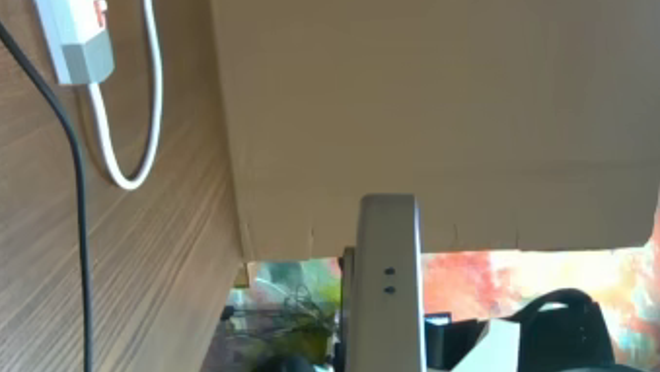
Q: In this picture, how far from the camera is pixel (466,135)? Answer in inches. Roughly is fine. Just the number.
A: 35
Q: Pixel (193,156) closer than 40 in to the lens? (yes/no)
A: Yes
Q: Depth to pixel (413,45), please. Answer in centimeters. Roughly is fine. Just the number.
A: 85
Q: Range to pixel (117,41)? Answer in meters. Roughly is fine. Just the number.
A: 0.57
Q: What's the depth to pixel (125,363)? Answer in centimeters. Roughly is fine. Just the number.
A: 56
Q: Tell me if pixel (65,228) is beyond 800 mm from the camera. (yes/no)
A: No
